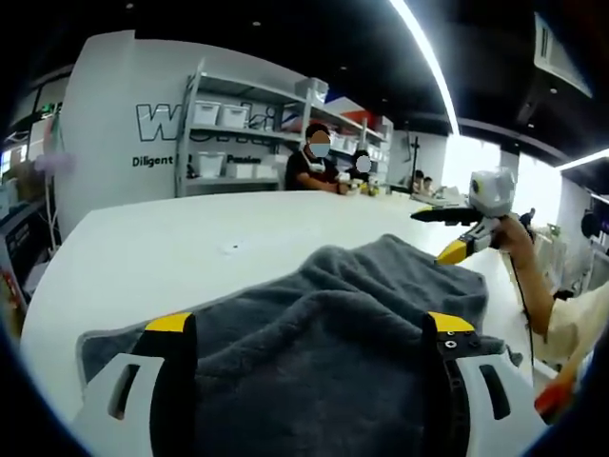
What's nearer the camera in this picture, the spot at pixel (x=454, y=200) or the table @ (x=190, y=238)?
table @ (x=190, y=238)
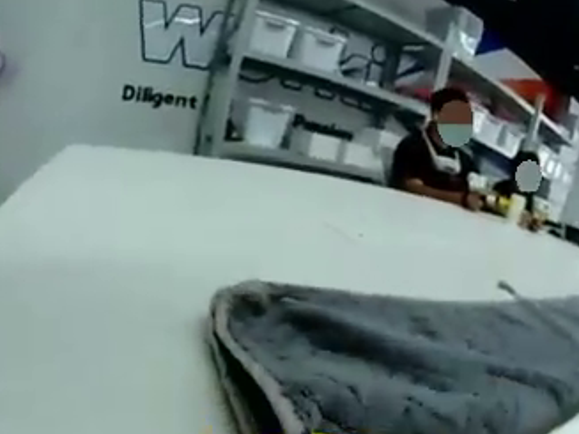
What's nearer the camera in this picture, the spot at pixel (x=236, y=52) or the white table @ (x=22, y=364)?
white table @ (x=22, y=364)
